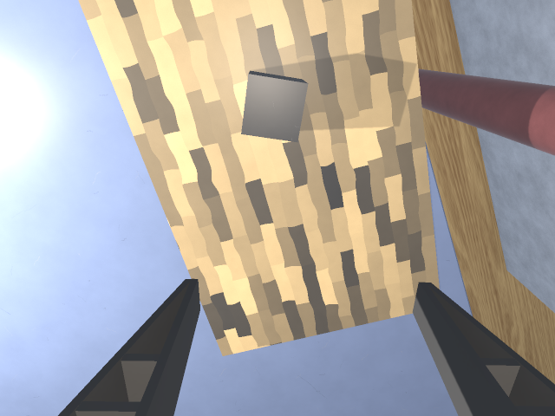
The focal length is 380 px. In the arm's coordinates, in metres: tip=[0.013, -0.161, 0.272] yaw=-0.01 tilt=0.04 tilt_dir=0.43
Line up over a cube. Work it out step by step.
Cube: pixel (273, 107)
Going straight down, the gripper lands at: (273, 118)
Offset right in the image ≈ 0.000 m
Offset up in the image ≈ 0.011 m
Image right, in the arm's axes = (cos(yaw), sin(yaw)) = (cos(-0.01), sin(-0.01)) = (1.000, -0.010)
Image up, in the arm's axes = (-sin(yaw), cos(yaw)) = (0.010, 1.000)
Move = offset right * image right + offset up * image up = 0.000 * (1.000, -0.010) + 0.011 * (0.010, 1.000) = (0.000, 0.011) m
Target = tip + move = (0.013, -0.161) + (0.000, 0.011) = (0.013, -0.150) m
Distance to move = sqrt(0.000^2 + 0.011^2) = 0.011 m
Lined up to begin with (within 0.02 m)? 0.011 < 0.02, so yes
